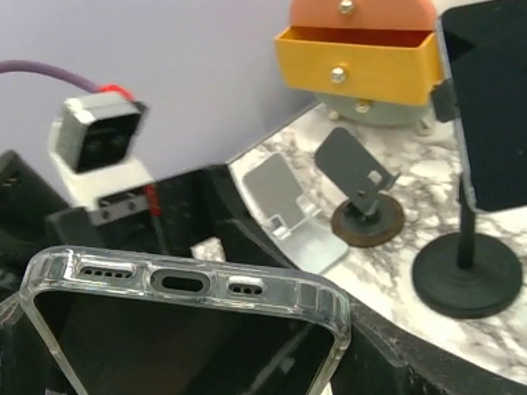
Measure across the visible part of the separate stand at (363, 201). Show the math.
Real span ~ 14.8 cm
Edges: (345, 129), (374, 245)
Apparent span = sqrt((374 - 345)**2 + (245 - 129)**2) = 120 px
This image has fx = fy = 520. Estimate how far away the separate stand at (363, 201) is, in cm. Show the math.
Depth = focal length * real span / apparent span = 520 * 14.8 / 120 = 64.1 cm
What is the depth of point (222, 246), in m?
0.360
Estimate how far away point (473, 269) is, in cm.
55.7
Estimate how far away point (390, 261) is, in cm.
62.7
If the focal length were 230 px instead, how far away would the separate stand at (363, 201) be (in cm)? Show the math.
Depth = focal length * real span / apparent span = 230 * 14.8 / 120 = 28.4 cm
